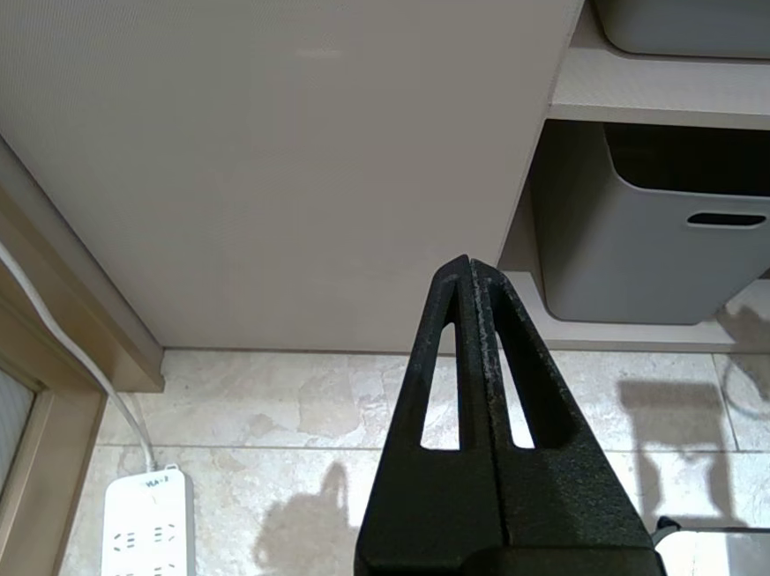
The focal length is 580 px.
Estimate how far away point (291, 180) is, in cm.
49.1
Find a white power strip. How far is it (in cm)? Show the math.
Location: (147, 520)
Endpoints: (103, 530), (192, 530)
Size in pixels = 192 - 103 = 89 px
Real size ≈ 10.6 cm
Distance from the camera = focal length · real size / size in pixels = 580 · 10.6 / 89 = 69.1 cm
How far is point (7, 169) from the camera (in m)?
0.45
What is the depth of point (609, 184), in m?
0.57
